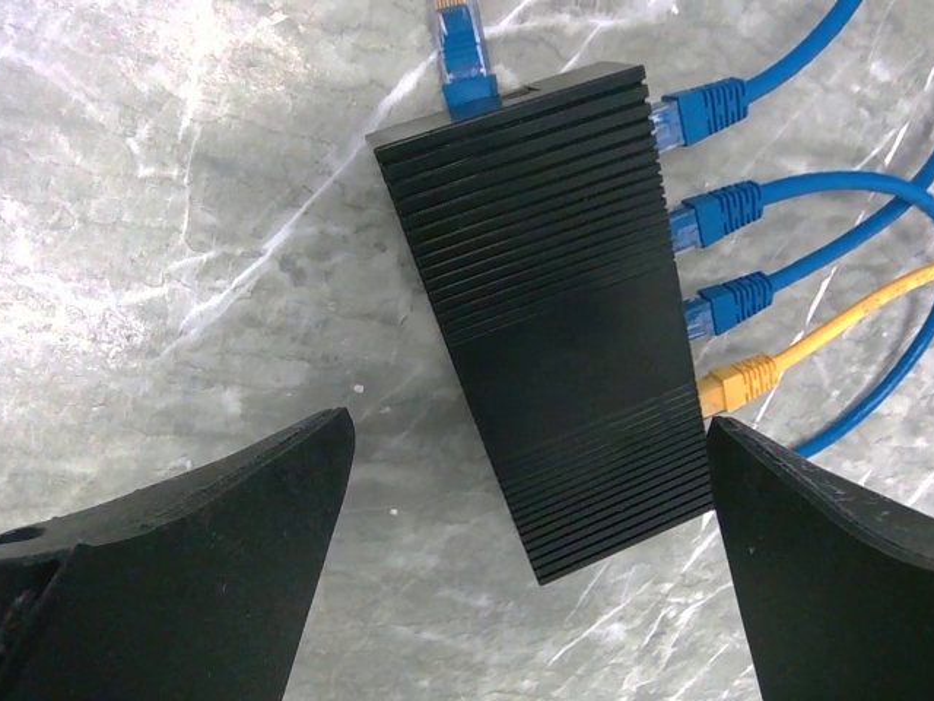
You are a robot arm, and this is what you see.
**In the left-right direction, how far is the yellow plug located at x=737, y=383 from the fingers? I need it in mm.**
Right: 66 mm.

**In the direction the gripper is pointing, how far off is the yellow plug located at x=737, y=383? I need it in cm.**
~4.1 cm.

